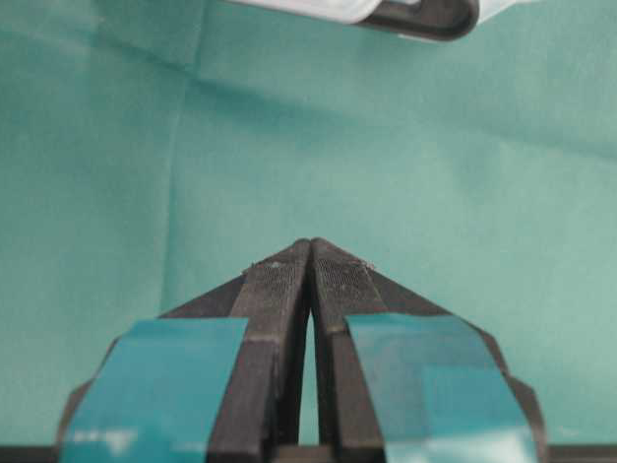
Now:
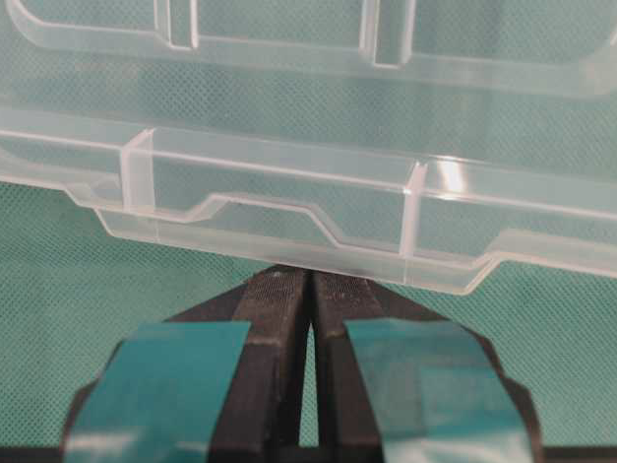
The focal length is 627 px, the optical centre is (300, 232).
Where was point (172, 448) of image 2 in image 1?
on the gripper
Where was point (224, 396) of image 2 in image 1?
on the gripper
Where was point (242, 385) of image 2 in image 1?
on the gripper
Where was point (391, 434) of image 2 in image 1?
on the gripper
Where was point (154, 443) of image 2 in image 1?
on the gripper
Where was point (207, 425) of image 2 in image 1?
on the gripper
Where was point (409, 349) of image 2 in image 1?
moved
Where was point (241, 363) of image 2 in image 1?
on the gripper
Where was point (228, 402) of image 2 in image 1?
on the gripper
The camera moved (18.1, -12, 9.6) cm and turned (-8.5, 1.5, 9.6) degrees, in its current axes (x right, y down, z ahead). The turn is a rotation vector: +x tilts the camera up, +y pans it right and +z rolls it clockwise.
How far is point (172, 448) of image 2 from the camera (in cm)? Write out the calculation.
Match in image 1: it moves with the camera, so can't triangulate
Depth ≈ 6.4 cm
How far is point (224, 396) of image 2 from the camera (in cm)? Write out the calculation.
Match in image 1: it moves with the camera, so can't triangulate
Depth ≈ 7.2 cm
